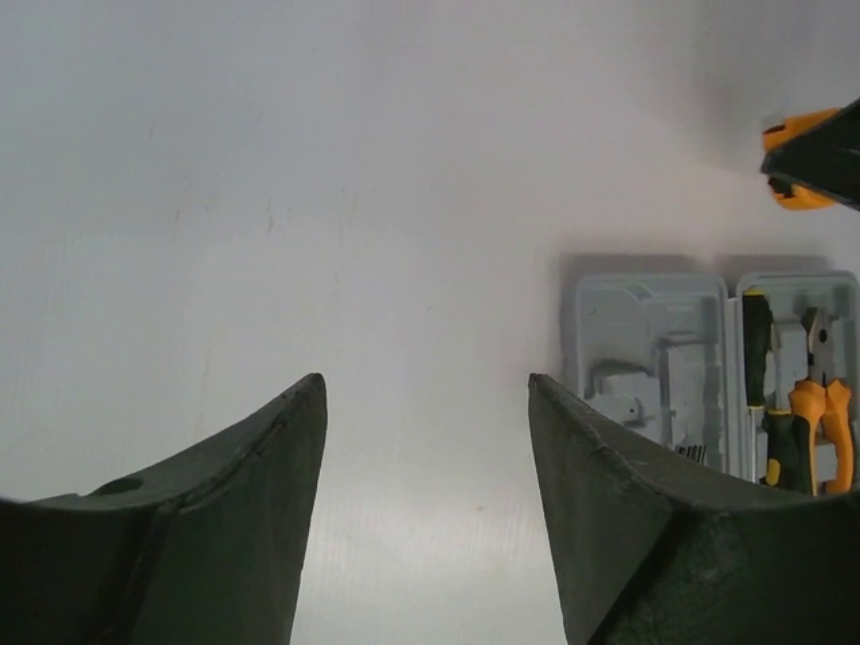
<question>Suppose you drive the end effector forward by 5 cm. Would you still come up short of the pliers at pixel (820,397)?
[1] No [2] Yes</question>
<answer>[2]</answer>
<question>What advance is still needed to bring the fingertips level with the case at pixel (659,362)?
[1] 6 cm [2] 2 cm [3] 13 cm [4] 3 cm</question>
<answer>[3]</answer>
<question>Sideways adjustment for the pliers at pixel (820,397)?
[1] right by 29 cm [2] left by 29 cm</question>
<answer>[1]</answer>
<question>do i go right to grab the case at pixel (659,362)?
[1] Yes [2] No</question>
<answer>[1]</answer>
